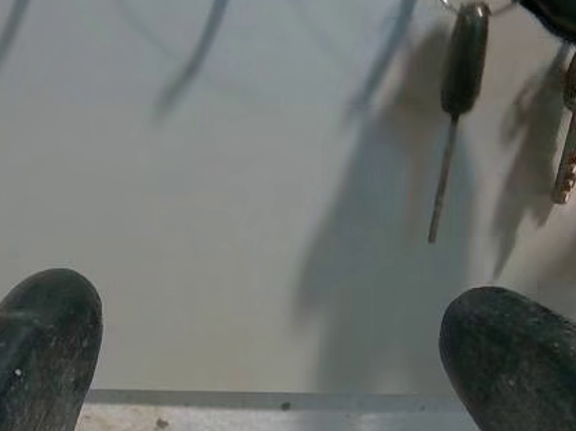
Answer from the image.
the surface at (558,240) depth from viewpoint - 232 millimetres.
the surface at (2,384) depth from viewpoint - 60 millimetres.
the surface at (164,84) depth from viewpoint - 193 millimetres.
